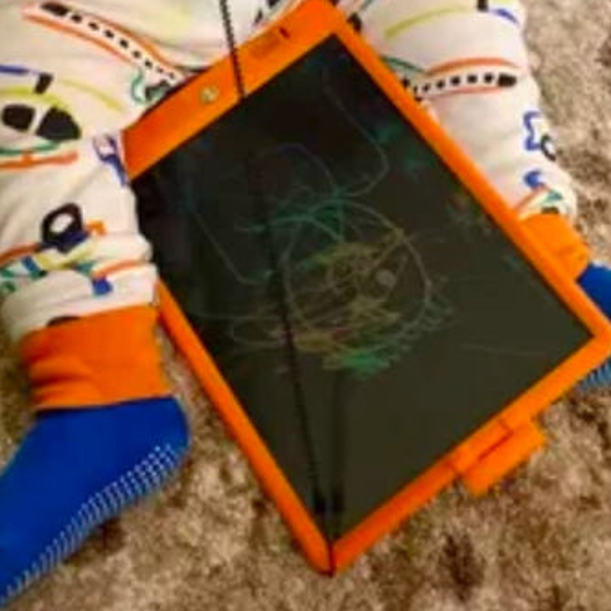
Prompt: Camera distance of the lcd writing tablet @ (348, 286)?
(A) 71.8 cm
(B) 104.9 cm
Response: (B)

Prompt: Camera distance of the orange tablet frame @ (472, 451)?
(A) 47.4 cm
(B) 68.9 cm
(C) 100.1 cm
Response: (C)

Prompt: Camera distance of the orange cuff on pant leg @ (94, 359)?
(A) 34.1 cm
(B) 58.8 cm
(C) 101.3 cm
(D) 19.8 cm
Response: (C)

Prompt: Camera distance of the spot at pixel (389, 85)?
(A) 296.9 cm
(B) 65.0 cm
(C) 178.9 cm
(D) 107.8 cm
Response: (D)

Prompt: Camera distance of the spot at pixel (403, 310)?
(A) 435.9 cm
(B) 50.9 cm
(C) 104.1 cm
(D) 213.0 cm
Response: (C)

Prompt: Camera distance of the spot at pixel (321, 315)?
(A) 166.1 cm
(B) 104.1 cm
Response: (B)

